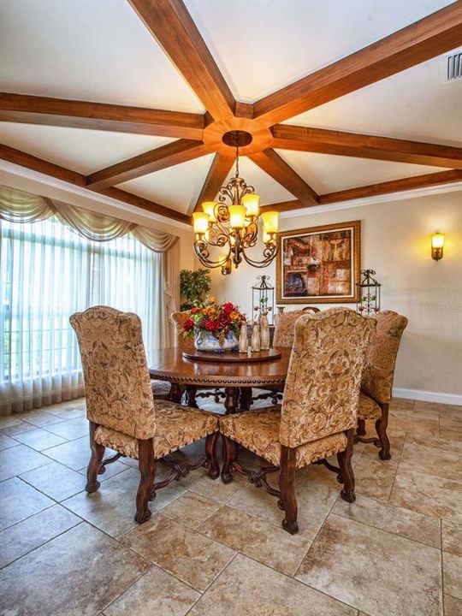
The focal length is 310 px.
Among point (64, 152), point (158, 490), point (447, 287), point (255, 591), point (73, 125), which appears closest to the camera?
point (255, 591)

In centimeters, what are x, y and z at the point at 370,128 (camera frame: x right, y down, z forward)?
(122, -158, 270)

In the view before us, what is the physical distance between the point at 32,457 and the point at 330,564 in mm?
2203

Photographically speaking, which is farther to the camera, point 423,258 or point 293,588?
point 423,258

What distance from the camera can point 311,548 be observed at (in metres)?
1.47

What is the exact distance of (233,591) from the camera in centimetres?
125

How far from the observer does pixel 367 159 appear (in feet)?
11.1

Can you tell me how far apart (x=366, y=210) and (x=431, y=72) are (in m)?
2.38

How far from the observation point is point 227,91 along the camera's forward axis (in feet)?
7.15

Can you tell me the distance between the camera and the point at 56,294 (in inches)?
143

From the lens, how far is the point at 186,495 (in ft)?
6.20

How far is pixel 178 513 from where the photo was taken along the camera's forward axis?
1721 mm

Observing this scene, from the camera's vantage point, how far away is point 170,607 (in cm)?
118

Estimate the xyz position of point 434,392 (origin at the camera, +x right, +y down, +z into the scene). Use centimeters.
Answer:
(257, 107, 389)

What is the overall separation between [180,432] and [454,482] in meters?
1.86

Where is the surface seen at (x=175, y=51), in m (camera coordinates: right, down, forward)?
(-0.31, -1.44, 1.72)

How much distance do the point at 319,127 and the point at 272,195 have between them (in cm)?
186

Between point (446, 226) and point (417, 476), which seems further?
point (446, 226)

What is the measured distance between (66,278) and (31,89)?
200 centimetres

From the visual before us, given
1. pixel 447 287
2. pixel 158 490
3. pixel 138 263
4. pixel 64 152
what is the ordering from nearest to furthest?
1. pixel 158 490
2. pixel 64 152
3. pixel 447 287
4. pixel 138 263

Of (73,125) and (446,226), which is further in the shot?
(446,226)

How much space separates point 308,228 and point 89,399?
13.1 ft

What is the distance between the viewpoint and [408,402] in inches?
152
